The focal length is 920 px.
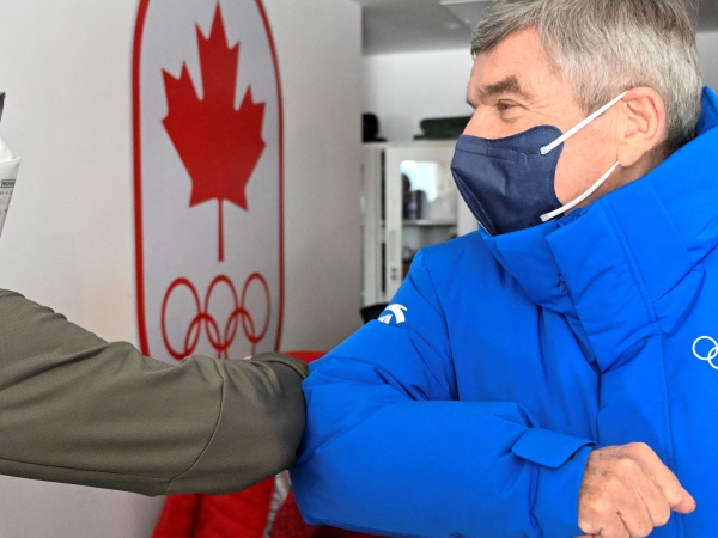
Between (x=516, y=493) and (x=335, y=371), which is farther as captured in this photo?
(x=335, y=371)

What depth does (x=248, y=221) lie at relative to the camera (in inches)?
132

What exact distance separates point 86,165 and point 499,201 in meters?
1.39

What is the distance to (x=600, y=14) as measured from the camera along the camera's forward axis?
47.6 inches

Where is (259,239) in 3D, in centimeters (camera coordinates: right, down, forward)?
(-38, -11, 348)

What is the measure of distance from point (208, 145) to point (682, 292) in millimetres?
2118

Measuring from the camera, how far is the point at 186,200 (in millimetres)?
2890

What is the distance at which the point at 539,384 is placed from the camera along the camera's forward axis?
1.20 metres

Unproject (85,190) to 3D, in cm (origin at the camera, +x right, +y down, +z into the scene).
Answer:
(-70, -20, 232)

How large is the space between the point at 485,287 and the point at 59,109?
1.36m

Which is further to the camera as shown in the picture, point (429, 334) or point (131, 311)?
point (131, 311)

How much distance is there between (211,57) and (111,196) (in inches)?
31.1

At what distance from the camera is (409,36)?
590 centimetres

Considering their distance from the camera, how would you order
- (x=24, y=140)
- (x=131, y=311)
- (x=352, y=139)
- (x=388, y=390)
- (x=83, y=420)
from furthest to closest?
(x=352, y=139) > (x=131, y=311) > (x=24, y=140) > (x=388, y=390) > (x=83, y=420)

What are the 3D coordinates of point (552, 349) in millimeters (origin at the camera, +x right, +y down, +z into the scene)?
(241, 102, 1197)

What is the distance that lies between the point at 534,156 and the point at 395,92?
550cm

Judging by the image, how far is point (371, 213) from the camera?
5864 mm

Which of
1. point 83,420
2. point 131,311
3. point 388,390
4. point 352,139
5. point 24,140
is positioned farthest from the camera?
point 352,139

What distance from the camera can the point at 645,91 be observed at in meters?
1.22

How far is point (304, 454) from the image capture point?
1136mm

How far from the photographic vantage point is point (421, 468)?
3.41 feet

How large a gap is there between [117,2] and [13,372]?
1.80 m

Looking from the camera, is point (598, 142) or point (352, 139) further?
point (352, 139)
